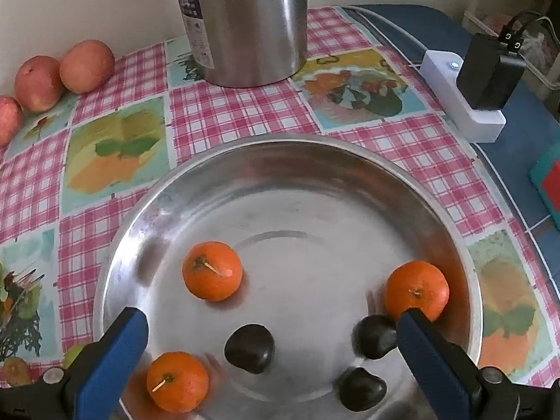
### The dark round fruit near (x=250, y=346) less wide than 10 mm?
no

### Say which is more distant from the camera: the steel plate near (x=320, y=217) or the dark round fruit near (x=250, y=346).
The steel plate is deeper.

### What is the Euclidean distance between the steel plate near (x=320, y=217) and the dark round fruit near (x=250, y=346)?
It comes to 102 mm.

